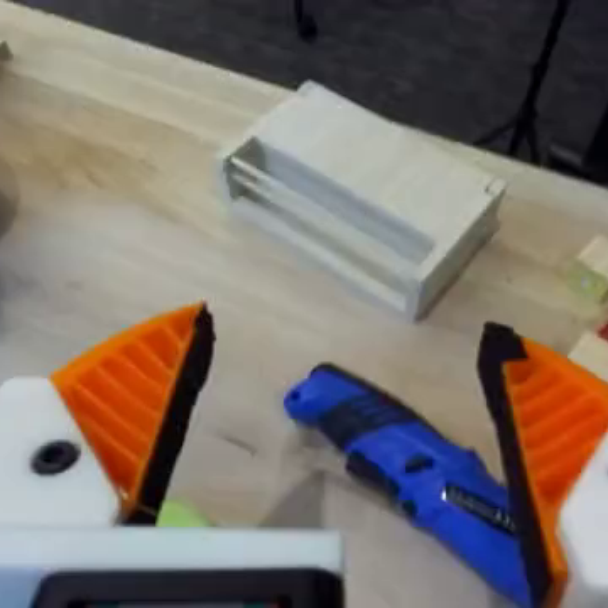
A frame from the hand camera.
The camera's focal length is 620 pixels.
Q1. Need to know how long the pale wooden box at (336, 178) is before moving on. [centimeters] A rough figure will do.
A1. about 19 centimeters

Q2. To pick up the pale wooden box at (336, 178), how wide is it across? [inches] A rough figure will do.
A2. about 5 inches

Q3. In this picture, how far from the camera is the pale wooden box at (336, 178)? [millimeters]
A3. about 443 millimeters

